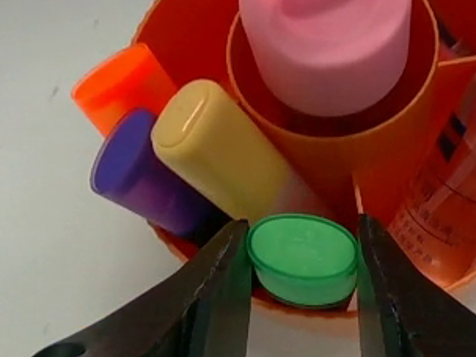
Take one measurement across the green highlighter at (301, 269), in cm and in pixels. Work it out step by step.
Actual span ≈ 2.0 cm
Opposite edges: (298, 307), (306, 215)
Span in the image = √((306 − 298)² + (307 − 215)²) = 92 px
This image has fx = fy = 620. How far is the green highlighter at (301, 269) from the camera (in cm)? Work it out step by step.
Distance = focal length × actual span / span in the image = 620 × 2.0 / 92 = 13.5 cm
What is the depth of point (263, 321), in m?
0.268
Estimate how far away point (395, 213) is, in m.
0.217
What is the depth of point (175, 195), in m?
0.167
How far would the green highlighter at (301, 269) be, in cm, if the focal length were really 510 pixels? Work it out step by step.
Distance = focal length × actual span / span in the image = 510 × 2.0 / 92 = 11.1 cm
